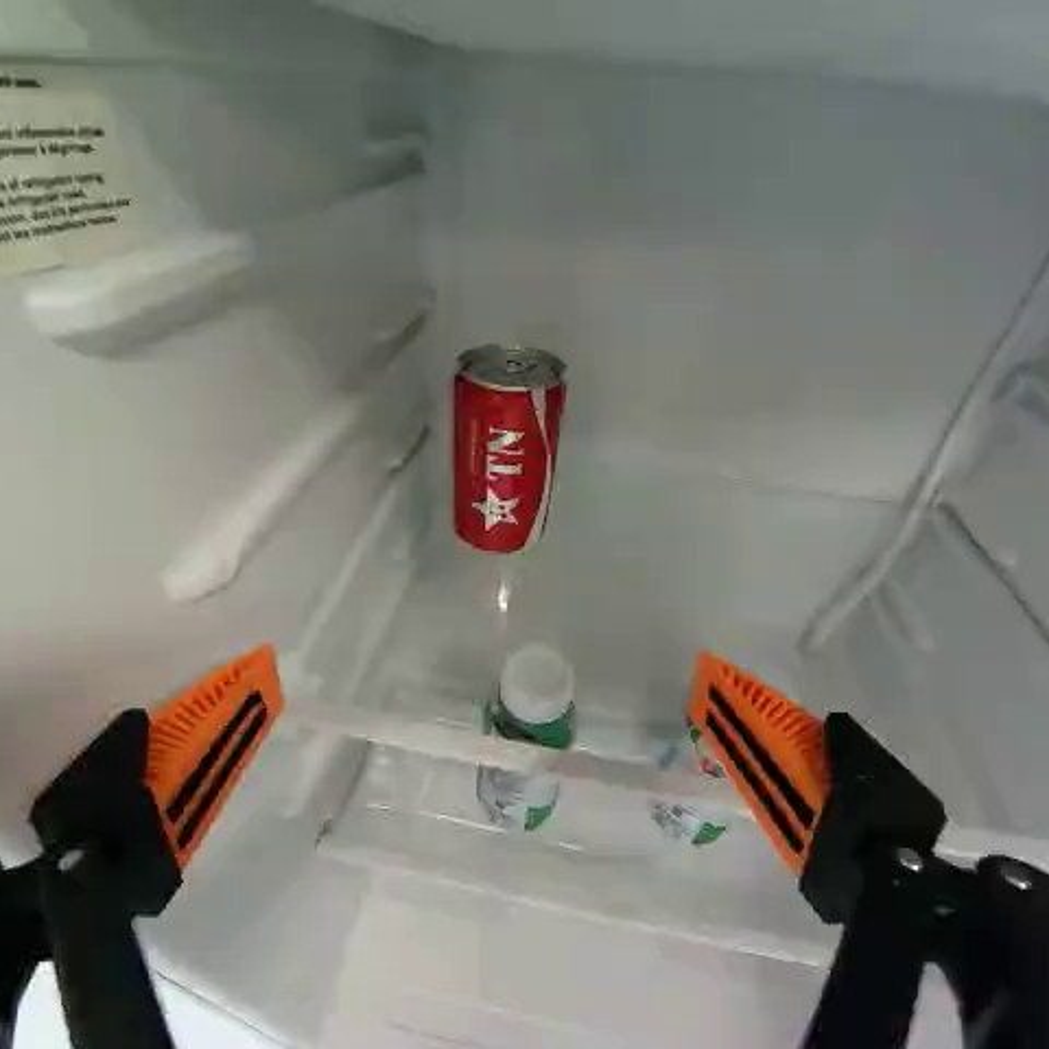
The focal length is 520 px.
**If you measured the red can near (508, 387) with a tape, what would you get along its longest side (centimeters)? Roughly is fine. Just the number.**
11

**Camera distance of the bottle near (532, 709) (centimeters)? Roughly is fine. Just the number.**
28

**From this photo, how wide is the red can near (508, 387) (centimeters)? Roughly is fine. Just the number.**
5

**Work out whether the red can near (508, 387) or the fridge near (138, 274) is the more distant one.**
red can

